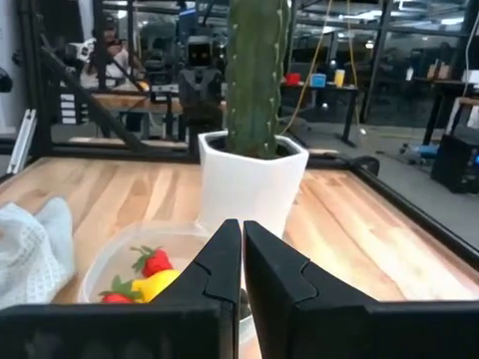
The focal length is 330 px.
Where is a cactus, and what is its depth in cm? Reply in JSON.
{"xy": [257, 16], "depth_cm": 34.7}
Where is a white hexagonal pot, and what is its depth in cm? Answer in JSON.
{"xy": [249, 184], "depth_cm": 38.7}
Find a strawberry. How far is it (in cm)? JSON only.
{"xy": [152, 263], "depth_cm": 34.4}
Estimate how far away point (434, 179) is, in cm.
338.5
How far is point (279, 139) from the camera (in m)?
0.45
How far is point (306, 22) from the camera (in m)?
4.43
